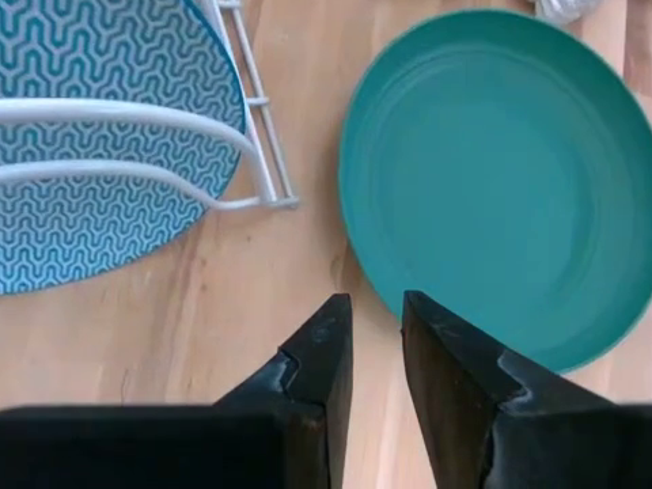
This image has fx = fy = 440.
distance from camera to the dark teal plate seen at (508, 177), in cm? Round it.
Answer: I'd say 33 cm.
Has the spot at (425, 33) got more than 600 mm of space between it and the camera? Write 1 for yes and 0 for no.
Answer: 0
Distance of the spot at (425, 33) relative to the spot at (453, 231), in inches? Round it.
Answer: Somewhere around 5 in.
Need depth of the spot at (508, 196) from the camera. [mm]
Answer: Around 327 mm.
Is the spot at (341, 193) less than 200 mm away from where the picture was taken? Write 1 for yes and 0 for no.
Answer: 0
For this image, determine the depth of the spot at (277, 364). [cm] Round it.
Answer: Roughly 7 cm.
